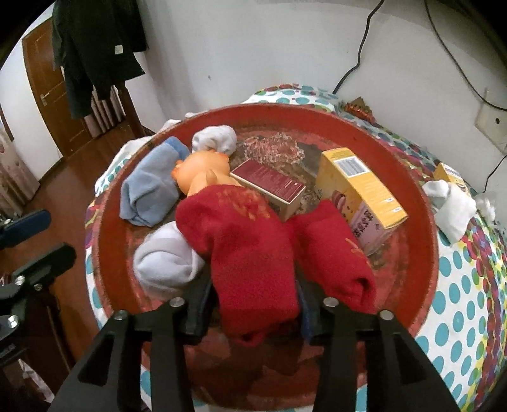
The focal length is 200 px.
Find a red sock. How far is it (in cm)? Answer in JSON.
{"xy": [229, 223], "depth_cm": 9.8}
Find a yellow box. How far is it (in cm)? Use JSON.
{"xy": [372, 212], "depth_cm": 11.8}
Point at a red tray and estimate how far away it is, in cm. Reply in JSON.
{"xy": [273, 375], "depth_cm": 9.9}
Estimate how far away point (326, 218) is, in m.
0.14
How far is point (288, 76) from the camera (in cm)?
37.7
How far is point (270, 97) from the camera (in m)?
0.31
